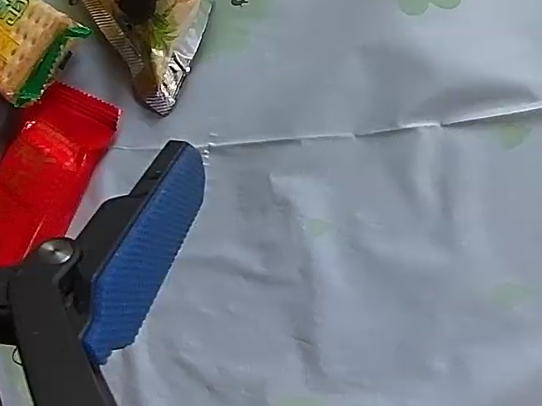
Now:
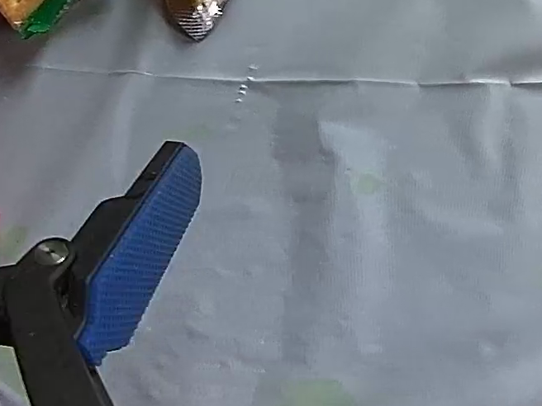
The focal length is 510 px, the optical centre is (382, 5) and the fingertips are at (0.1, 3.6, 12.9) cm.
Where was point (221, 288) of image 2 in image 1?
[203, 324]
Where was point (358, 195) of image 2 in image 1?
[311, 237]
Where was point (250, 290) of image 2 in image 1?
[229, 324]
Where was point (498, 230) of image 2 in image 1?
[442, 258]
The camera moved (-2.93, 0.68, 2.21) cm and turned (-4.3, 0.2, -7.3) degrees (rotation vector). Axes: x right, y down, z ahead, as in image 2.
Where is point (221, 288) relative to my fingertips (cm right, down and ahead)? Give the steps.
Same point in image 1: (203, 324)
Lens distortion: too large to triangulate
Depth ≈ 14.1 cm
Right of the camera ≈ -5.2 cm
Down from the camera ≈ 9.2 cm
Offset = (right, down, depth) - fingertips = (-5.2, 9.2, 14.1) - (0.1, 3.6, 12.9) = (-5.3, 5.6, 1.2) cm
Between the fingers? no
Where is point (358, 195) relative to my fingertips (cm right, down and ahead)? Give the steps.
Same point in image 1: (311, 237)
Lens distortion: too large to triangulate
Depth ≈ 16.0 cm
Right of the camera ≈ -0.8 cm
Down from the camera ≈ 6.3 cm
Offset = (right, down, depth) - fingertips = (-0.8, 6.3, 16.0) - (0.1, 3.6, 12.9) = (-0.9, 2.7, 3.1) cm
Between the fingers? no
